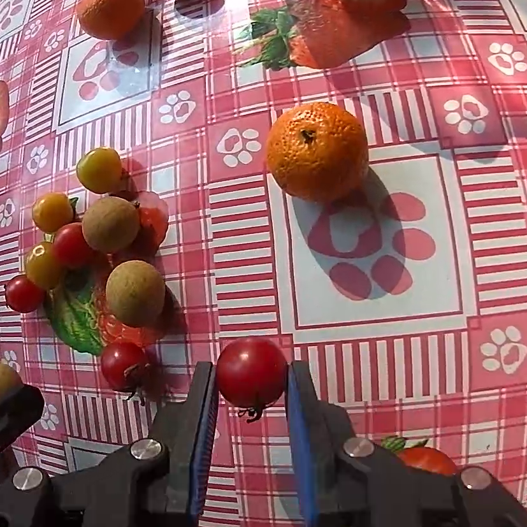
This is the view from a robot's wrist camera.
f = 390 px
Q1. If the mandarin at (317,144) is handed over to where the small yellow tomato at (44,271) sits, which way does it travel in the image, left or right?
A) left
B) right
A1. A

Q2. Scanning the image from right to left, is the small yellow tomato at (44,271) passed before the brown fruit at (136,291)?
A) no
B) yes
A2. A

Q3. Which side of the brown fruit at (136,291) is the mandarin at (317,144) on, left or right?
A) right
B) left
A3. A

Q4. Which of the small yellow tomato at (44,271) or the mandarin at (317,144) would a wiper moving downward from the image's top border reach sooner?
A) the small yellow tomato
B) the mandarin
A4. B

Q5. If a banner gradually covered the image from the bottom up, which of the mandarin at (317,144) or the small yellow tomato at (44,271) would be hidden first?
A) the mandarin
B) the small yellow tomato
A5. B

